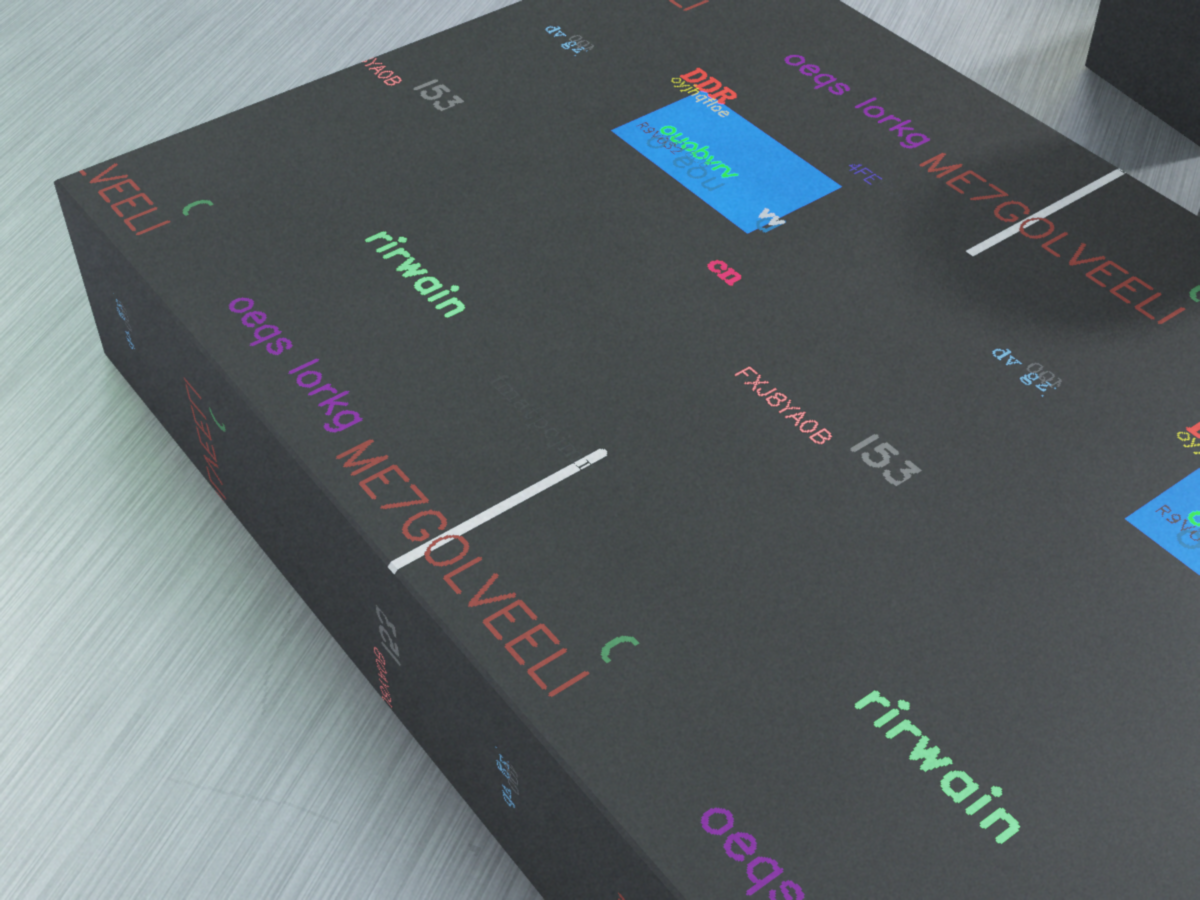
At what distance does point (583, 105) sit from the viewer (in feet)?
1.271

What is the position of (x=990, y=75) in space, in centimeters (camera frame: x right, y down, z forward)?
(11.9, -11.4, 49.4)

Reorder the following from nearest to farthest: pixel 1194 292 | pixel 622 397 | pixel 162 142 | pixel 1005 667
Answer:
pixel 1005 667 → pixel 622 397 → pixel 1194 292 → pixel 162 142

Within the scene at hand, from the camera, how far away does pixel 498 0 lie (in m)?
0.526

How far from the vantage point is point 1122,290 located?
33.9 centimetres

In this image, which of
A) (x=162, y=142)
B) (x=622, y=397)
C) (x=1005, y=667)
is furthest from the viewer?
(x=162, y=142)

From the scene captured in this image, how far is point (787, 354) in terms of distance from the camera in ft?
1.067

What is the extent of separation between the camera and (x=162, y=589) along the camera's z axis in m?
0.353

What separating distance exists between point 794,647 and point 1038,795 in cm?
4.6

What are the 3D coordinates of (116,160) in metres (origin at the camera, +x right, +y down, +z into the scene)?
(-0.111, -0.066, 0.372)

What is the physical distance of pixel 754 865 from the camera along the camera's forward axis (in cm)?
24.5

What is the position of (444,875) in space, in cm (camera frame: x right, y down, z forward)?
(-2.9, 8.0, 30.4)

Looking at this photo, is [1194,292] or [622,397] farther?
[1194,292]

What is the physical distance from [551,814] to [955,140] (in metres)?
0.192

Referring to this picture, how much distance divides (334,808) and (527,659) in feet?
0.221

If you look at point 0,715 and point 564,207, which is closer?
point 0,715

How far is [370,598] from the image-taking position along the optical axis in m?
0.306

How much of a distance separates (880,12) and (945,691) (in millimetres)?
312

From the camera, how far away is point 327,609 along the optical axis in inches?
13.24

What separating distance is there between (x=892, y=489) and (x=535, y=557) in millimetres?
67

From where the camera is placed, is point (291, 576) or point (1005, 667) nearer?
point (1005, 667)

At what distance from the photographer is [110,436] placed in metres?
0.386

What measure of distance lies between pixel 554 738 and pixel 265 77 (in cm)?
29.8
